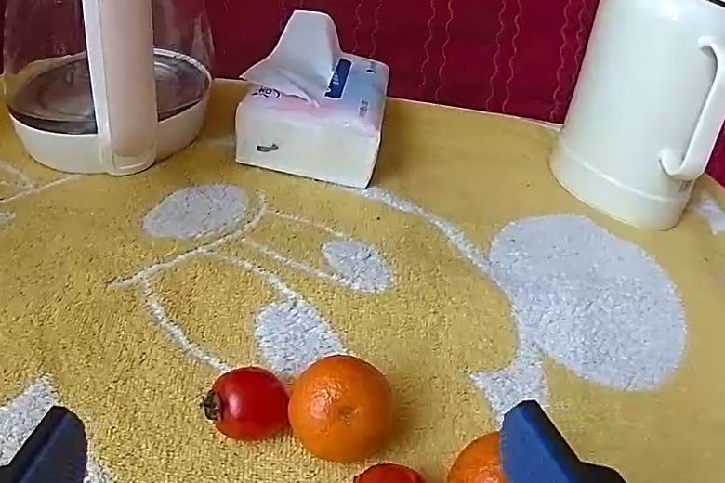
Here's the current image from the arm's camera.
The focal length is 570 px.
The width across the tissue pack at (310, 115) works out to 9 centimetres.
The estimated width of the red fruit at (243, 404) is 3 centimetres.
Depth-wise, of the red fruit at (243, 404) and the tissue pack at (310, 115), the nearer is the red fruit.
